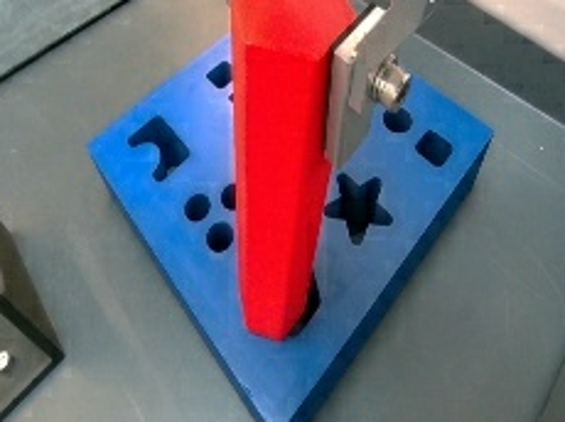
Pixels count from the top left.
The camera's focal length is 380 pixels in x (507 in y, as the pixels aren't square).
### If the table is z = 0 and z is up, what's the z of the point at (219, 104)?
4.9cm.

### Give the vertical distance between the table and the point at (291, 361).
4.9cm.

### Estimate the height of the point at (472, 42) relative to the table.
2.1cm.

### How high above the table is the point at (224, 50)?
5.0cm.

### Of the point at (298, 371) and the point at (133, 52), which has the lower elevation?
The point at (133, 52).

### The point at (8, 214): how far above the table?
0.0cm.

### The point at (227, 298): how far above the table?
4.9cm.

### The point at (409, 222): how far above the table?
4.9cm.

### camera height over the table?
26.7cm.

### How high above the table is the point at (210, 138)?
4.9cm.

